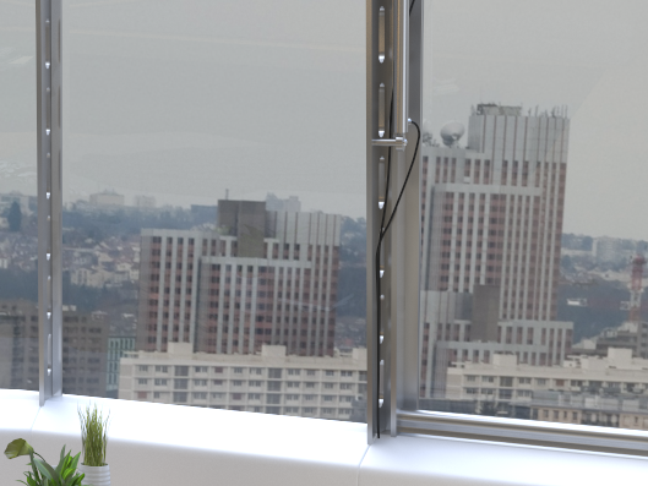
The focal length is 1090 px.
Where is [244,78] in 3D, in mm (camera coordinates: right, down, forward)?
(-347, -706, 4747)

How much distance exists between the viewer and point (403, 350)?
188 inches

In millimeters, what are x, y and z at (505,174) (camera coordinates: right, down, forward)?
(736, -276, 4562)

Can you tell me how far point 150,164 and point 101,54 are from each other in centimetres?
53

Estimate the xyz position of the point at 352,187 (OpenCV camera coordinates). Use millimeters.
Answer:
(118, -235, 4739)

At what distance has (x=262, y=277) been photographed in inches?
195

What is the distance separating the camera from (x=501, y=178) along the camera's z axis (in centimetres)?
457

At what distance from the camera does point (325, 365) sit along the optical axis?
4.97 metres

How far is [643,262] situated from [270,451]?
1.71m

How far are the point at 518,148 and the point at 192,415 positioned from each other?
1.87 meters

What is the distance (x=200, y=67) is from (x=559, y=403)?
6.97ft

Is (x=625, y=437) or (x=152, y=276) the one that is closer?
(x=625, y=437)

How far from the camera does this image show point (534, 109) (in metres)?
4.47

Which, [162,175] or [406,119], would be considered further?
[162,175]

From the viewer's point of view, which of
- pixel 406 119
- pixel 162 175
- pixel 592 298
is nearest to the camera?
pixel 406 119

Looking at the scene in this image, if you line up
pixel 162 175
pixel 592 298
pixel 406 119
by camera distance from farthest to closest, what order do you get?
1. pixel 162 175
2. pixel 592 298
3. pixel 406 119

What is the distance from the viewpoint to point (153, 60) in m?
4.84

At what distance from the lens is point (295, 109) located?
4.72 m

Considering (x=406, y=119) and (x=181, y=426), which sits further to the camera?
(x=181, y=426)

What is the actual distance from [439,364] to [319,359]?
1.80ft

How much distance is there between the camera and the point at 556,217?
4.55 m

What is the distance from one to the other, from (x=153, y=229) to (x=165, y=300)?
35 centimetres

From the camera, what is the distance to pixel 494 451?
15.0 feet
